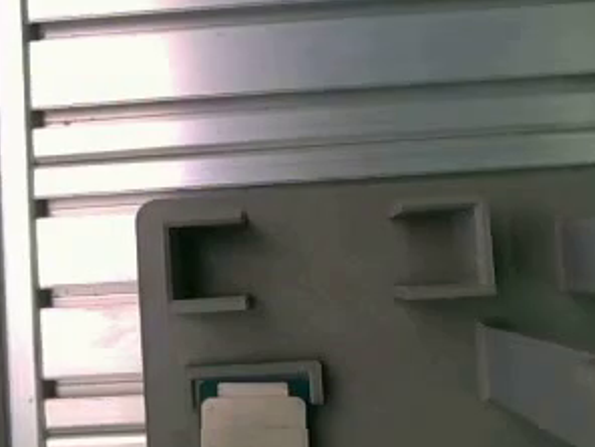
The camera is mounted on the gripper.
Q: does the grey holder seen at [435, 365] exceed 760 millimeters in distance from the camera
A: no
Q: Determine the distance from the grey holder seen at [435, 365] to pixel [270, 331].
A: about 70 millimeters
Q: Give the depth of pixel [75, 296] relative to the camera.
A: about 348 millimeters
